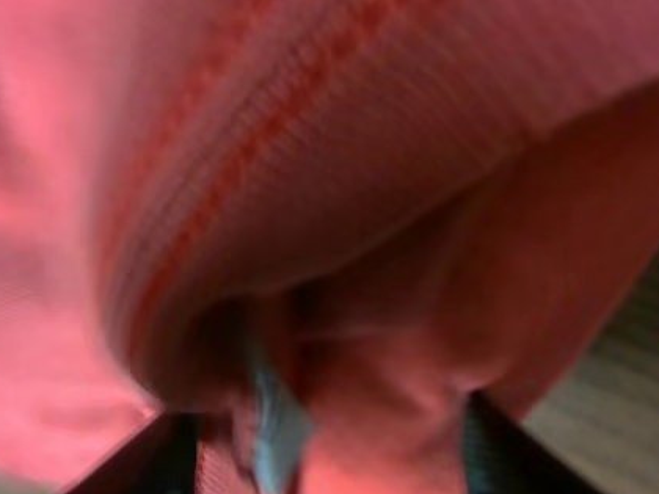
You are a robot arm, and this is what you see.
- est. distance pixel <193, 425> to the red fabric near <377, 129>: 5.8cm
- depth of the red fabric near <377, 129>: 8.1cm
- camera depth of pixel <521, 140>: 8.2cm
